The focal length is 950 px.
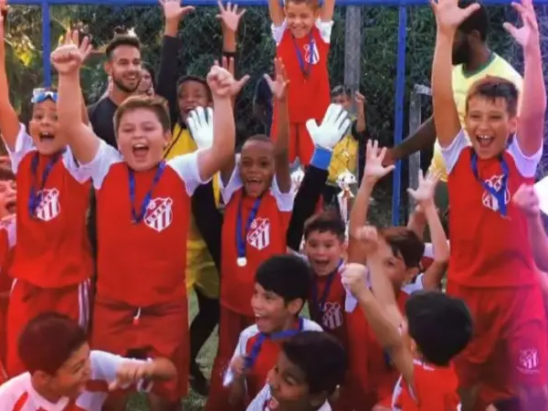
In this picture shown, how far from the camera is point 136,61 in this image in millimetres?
4831

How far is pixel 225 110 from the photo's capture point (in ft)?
12.6

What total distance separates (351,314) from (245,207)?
0.66 meters

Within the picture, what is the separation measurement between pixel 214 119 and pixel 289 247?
85 centimetres

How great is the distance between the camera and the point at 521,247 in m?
3.74

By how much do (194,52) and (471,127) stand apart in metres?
6.69

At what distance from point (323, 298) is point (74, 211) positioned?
1.12 m

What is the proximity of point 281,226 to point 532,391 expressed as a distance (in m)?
1.27

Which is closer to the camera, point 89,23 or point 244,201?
point 244,201

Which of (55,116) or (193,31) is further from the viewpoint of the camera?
(193,31)

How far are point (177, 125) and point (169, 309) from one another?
4.37 feet

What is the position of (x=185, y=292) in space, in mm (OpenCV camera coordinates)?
(-364, 360, 3937)

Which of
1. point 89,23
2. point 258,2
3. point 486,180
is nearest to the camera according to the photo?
point 486,180

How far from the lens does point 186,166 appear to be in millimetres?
3886

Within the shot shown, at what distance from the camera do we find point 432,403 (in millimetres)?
3151

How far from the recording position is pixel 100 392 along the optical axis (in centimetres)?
359

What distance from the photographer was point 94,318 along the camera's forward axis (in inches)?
153

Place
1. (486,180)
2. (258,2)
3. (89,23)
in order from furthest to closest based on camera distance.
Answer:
1. (89,23)
2. (258,2)
3. (486,180)

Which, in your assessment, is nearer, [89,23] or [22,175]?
[22,175]

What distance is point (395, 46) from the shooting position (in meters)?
9.54

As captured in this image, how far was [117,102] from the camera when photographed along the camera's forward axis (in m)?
4.68

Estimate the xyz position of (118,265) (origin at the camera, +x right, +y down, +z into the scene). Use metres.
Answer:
(-0.62, 0.24, 3.78)

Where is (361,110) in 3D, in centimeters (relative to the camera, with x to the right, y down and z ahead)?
(62, -67, 675)
